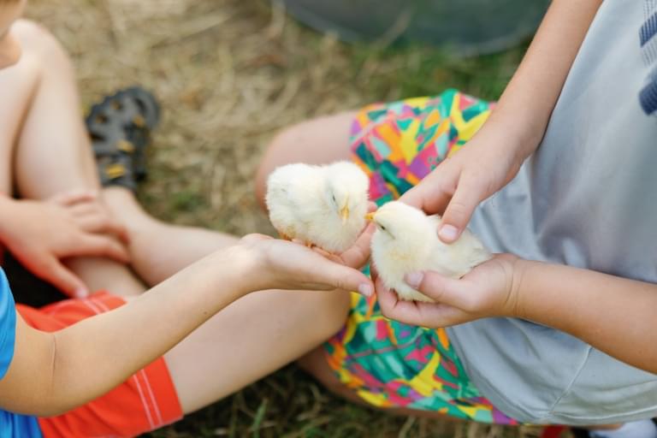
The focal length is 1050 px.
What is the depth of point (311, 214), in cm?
87.3
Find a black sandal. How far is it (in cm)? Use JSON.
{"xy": [122, 135], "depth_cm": 117.6}
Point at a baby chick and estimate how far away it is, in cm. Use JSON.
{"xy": [418, 248], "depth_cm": 79.3}
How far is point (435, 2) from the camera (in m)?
1.33
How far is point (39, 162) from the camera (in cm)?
105.6
